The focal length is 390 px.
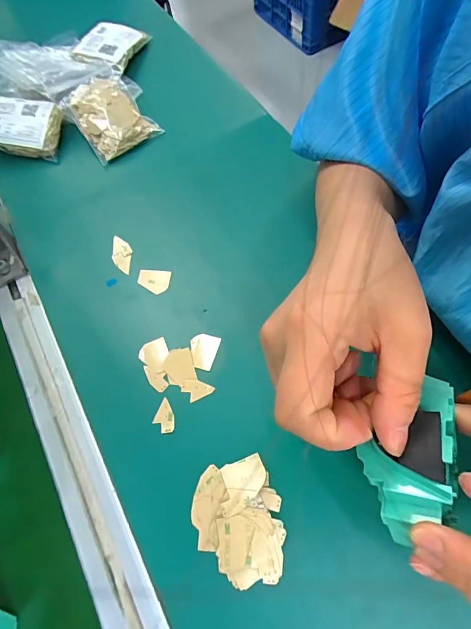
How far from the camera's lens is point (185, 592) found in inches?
9.68

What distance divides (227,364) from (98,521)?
0.14 meters

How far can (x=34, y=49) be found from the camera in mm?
457

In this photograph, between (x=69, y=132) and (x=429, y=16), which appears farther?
(x=69, y=132)

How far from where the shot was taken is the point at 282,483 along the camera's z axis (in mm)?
269

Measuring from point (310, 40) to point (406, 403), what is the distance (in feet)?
5.29

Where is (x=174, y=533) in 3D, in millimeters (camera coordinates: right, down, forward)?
(-42, 149, 262)

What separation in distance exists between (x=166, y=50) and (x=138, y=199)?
0.761 feet

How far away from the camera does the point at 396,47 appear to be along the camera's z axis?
24.5 cm

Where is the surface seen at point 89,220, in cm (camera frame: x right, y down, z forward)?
(-15.0, -9.6, 39.5)

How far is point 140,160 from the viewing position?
1.368ft

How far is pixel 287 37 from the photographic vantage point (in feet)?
4.85

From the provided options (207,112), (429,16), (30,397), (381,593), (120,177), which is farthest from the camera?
(207,112)

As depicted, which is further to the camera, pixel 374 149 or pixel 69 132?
pixel 69 132

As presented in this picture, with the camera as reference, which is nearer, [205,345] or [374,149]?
[374,149]

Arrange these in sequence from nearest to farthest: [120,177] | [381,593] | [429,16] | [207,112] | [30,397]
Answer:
1. [429,16]
2. [381,593]
3. [30,397]
4. [120,177]
5. [207,112]

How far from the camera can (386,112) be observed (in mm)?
254

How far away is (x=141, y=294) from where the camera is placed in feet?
1.14

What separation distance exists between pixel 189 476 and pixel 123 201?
0.914 feet

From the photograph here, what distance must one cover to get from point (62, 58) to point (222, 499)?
522mm

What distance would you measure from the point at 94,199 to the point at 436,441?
38.0 cm

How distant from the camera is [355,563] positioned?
245 mm

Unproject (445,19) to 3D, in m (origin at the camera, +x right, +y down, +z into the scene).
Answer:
(0.111, -0.157, 0.205)
